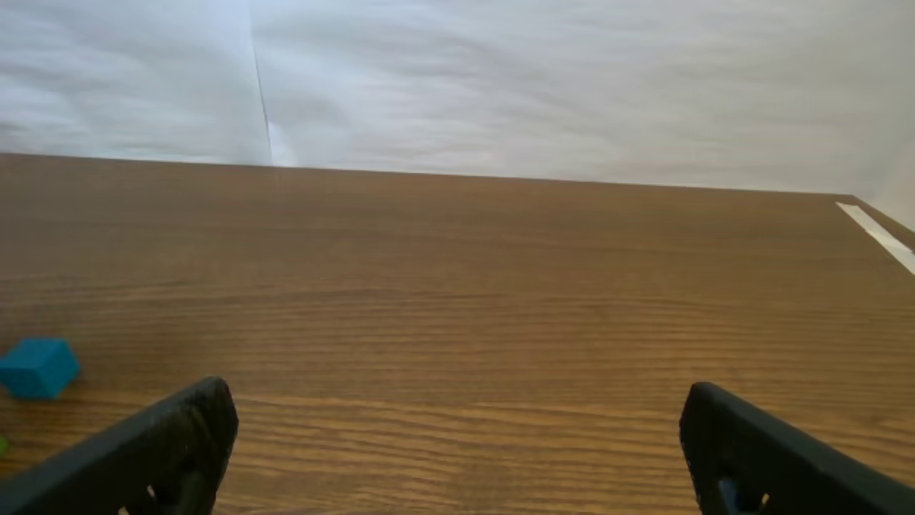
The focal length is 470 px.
Q: To center the gripper on the blue cube, go left or right?
A: left
Q: From the fingertips, how far forward (along the gripper axis) is the blue cube (metres)? Number only.
A: 0.146
